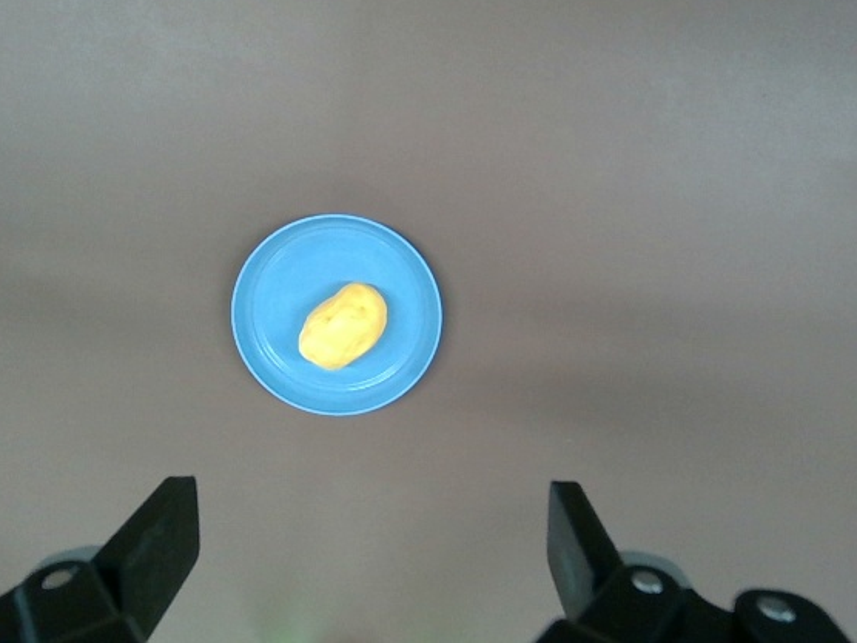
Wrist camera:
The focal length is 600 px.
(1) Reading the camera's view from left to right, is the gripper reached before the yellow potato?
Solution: no
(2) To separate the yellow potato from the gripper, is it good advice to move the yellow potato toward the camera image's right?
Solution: no
